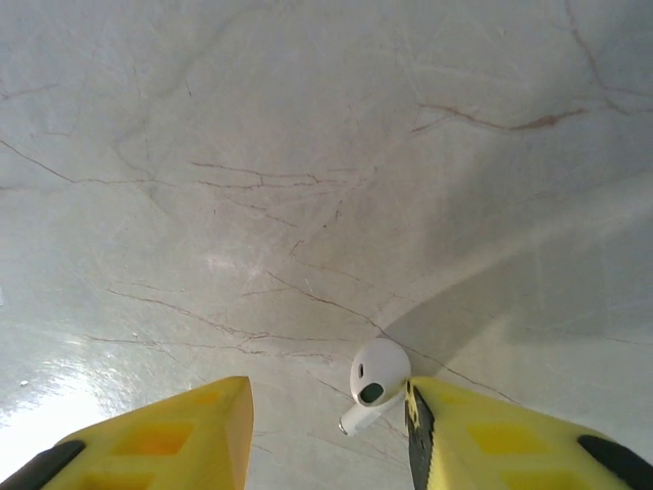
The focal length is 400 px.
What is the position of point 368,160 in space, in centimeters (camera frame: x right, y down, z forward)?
(1.0, -1.8, 8.6)

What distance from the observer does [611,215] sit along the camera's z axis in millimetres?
78

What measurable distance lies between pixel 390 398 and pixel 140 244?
0.076 metres

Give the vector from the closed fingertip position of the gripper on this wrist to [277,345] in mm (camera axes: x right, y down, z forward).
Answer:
(-14, -8, 15)

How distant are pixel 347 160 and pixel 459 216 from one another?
27 millimetres

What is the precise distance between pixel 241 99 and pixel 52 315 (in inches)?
3.69

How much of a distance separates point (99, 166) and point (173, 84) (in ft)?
0.102

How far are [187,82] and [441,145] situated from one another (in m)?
0.057

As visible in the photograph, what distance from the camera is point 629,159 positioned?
0.243ft

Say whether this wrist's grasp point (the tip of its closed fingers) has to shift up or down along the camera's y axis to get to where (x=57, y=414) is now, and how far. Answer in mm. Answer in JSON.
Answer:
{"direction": "down", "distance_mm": 25}

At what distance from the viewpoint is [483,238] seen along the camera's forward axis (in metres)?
0.086

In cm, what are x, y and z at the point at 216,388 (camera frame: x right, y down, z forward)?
(-2.2, 2.9, 8.3)

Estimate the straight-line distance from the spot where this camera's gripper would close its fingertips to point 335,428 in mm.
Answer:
26

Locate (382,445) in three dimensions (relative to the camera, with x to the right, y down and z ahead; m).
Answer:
(0.017, 0.056, 0.112)

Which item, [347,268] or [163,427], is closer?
[163,427]

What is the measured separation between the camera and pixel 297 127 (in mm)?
87

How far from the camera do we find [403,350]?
99 mm

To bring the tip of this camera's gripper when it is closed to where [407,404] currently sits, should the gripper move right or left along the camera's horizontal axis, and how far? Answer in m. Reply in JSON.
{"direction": "right", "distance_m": 0.019}

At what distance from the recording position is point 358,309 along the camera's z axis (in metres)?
0.099

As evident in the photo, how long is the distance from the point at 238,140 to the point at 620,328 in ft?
0.306

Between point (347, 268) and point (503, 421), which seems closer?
point (503, 421)

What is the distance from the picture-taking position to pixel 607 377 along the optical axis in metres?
0.090

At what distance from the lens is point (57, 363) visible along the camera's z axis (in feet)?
0.433

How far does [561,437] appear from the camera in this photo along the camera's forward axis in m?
0.063

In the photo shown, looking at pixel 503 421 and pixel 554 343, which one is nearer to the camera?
pixel 503 421
